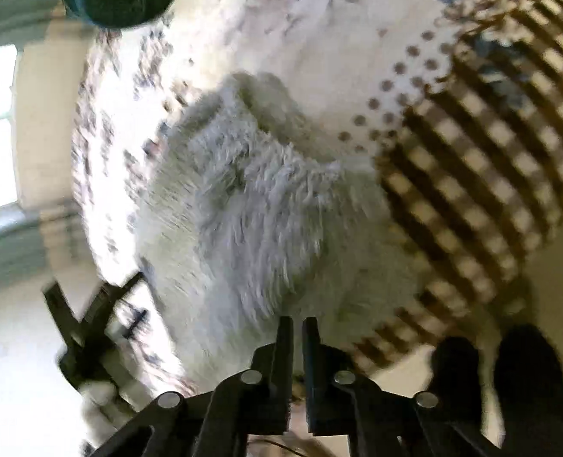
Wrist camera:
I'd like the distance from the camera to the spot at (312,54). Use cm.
21.9
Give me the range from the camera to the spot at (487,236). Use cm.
16.4
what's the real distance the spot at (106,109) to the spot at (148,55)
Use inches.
10.7
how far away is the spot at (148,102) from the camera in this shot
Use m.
0.408
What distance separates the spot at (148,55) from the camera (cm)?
38.7
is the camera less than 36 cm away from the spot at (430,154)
Yep.
